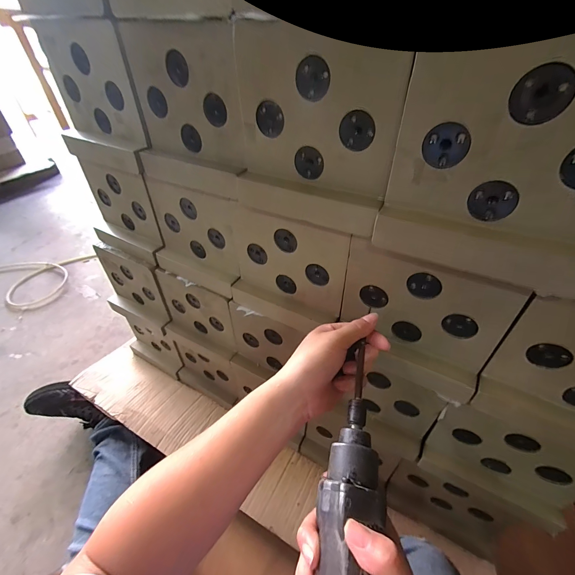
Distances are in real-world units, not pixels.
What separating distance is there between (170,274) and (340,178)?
1.254 ft

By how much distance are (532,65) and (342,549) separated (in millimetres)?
365

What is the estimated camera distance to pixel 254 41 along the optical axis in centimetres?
28.9

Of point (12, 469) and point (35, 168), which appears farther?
point (35, 168)

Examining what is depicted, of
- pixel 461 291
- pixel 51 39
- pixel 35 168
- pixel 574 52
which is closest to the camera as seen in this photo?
pixel 574 52

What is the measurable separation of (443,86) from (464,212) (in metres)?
0.106

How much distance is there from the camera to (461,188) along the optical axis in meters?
0.265

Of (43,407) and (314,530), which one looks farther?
(43,407)

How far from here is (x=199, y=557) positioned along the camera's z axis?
0.278 meters

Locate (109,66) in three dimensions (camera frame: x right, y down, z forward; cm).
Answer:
(-23.5, -29.1, 39.0)

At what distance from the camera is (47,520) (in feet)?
2.224

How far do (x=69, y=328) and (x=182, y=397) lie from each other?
637 mm

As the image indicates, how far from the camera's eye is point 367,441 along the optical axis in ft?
0.887

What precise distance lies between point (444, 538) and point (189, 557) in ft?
1.719

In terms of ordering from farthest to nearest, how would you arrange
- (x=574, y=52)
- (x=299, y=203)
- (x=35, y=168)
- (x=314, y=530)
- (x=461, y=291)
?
(x=35, y=168)
(x=299, y=203)
(x=461, y=291)
(x=314, y=530)
(x=574, y=52)

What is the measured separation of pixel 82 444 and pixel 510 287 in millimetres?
977

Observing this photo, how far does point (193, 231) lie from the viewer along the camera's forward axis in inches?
19.69

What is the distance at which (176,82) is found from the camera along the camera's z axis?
1.183ft

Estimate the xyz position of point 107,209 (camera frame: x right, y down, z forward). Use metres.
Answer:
(-0.367, -0.159, 0.603)

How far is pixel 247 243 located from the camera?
44.3cm

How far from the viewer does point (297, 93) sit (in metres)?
0.298

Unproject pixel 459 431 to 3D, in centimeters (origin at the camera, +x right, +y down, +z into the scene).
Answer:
(24.6, 20.7, 42.5)

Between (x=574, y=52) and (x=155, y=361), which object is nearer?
(x=574, y=52)
